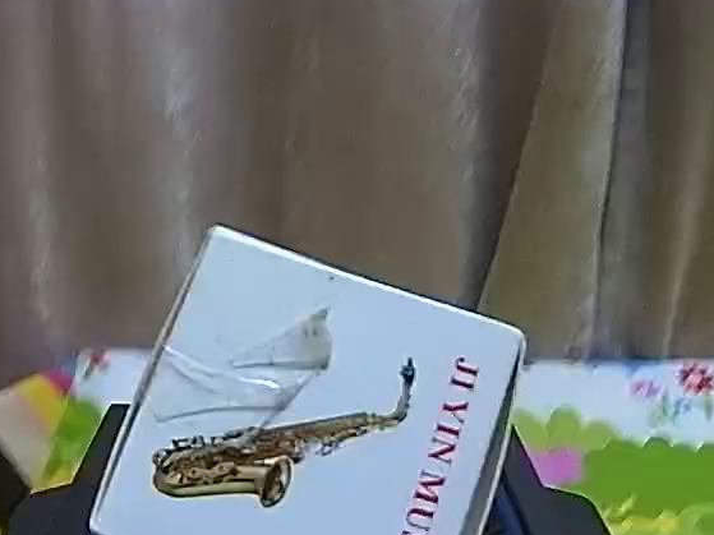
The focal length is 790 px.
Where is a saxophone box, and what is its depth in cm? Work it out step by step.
Pixel: (317, 439)
Edges: (142, 381), (489, 500)
Size in pixels = sqrt((489 - 142)^2 + (500 - 381)^2) = 367 px
Actual size ≈ 4.1 cm
Depth = focal length * actual size / size in pixels = 790 * 4.1 / 367 = 8.8 cm
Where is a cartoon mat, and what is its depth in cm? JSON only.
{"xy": [699, 504], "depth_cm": 57.6}
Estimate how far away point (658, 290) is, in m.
0.712
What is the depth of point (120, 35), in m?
0.632
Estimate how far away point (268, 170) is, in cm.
70.4
